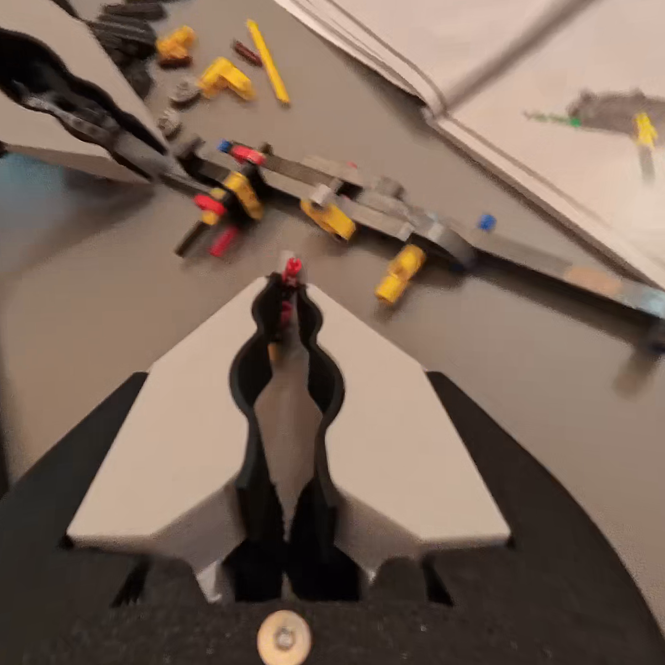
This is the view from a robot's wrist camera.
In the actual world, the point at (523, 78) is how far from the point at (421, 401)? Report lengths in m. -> 0.167 metres
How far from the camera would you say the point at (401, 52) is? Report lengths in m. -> 0.202 metres
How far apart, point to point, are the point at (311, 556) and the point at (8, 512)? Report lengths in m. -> 0.110 metres
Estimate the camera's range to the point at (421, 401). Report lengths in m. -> 0.090 metres
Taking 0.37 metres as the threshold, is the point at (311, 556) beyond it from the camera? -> no
